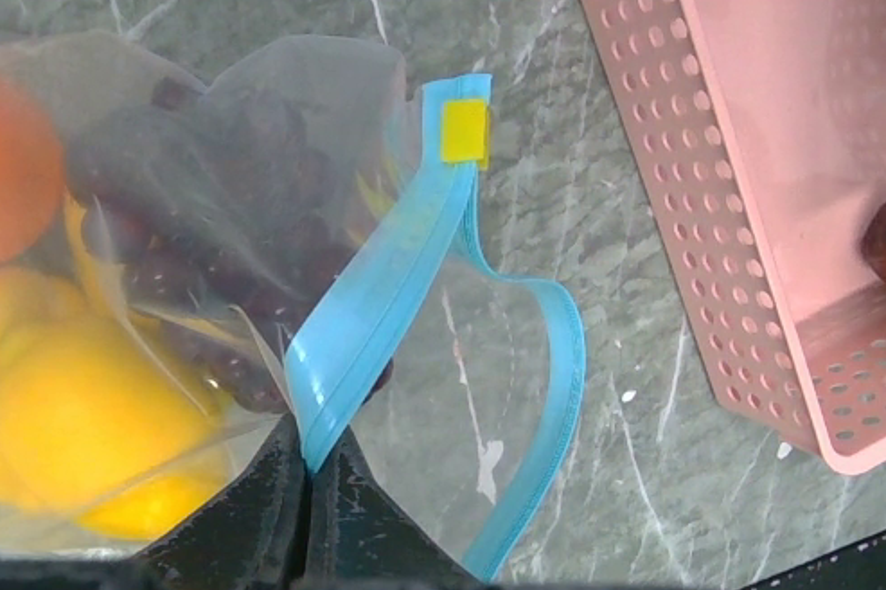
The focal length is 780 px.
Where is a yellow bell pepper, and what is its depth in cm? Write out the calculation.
Pixel: (44, 414)
Edge pixels: (34, 512), (89, 307)
Size in the image = √((89 - 34)² + (512 - 307)²) = 212 px
Physical size ≈ 6.7 cm
Depth = focal length · physical size / size in the image = 780 · 6.7 / 212 = 24.7 cm
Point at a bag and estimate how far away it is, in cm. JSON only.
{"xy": [92, 324], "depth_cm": 24.4}
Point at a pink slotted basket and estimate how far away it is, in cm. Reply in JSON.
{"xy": [843, 40], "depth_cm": 39.5}
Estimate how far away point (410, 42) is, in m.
0.35
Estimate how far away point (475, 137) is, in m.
0.17
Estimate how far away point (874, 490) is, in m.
0.45
